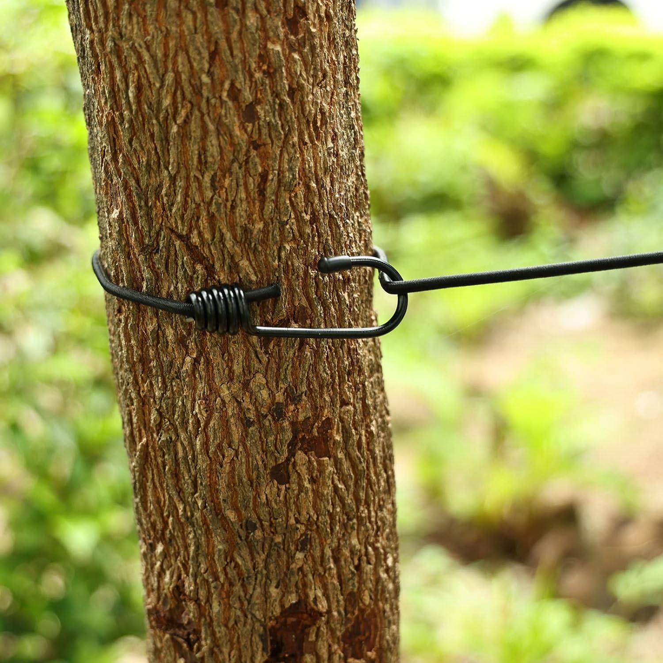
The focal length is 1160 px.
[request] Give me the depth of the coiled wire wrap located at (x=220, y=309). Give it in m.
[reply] 0.343 metres
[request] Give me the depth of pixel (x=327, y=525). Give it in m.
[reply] 0.387 metres
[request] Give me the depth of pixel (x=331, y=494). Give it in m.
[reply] 0.383 metres
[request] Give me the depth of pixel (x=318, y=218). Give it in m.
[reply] 0.355 metres
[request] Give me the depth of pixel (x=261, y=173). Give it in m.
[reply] 0.345 metres
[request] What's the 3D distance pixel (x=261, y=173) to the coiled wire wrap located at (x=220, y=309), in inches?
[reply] 1.7 inches
